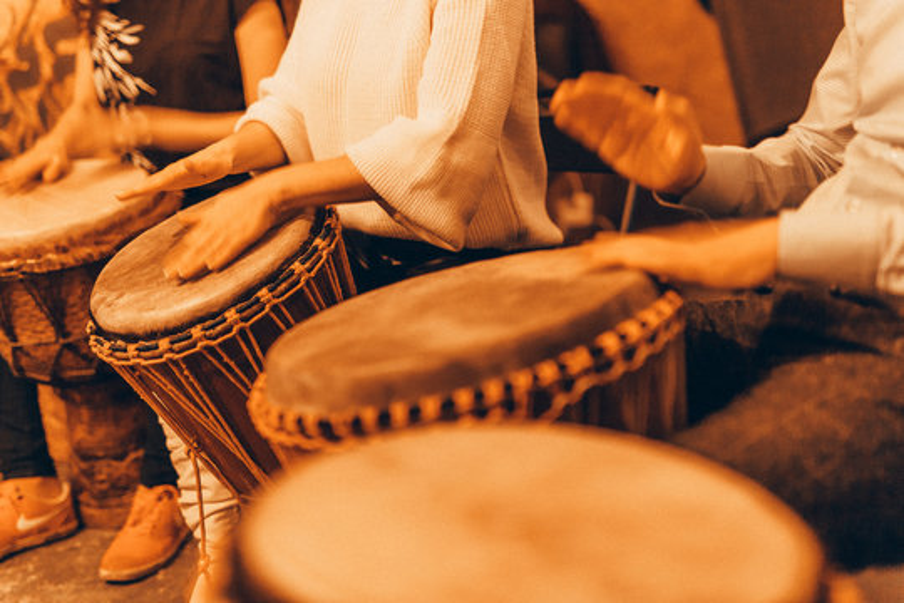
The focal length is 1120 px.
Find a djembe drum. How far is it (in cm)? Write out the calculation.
Position in the image: (481, 355)
Opposite edges: (260, 379), (682, 332)
Size in the image = sqrt((682 - 260)^2 + (379 - 332)^2) = 425 px
Physical size: about 32.3 cm
Distance = focal length * physical size / size in the image = 1120 * 32.3 / 425 = 85.1 cm
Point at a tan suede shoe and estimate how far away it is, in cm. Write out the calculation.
Position in the image: (146, 536)
Opposite edges: (116, 580), (176, 491)
Size in the image = sqrt((176 - 116)^2 + (580 - 491)^2) = 107 px
Physical size: about 14.1 cm
Distance = focal length * physical size / size in the image = 1120 * 14.1 / 107 = 147.6 cm
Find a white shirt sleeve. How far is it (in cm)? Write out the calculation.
Position in the image: (787, 151)
Opposite edges: (712, 215), (856, 86)
Size in the image = sqrt((856 - 712)^2 + (215 - 86)^2) = 193 px
Physical size: about 19.3 cm
Distance = focal length * physical size / size in the image = 1120 * 19.3 / 193 = 112.0 cm
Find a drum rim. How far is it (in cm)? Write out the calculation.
Position in the image: (489, 391)
Opposite edges: (265, 438), (680, 337)
Size in the image = sqrt((680 - 265)^2 + (438 - 337)^2) = 427 px
Physical size: about 32.3 cm
Distance = focal length * physical size / size in the image = 1120 * 32.3 / 427 = 84.7 cm
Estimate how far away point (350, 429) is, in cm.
83.0
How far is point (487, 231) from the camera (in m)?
1.20
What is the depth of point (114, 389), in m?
1.55
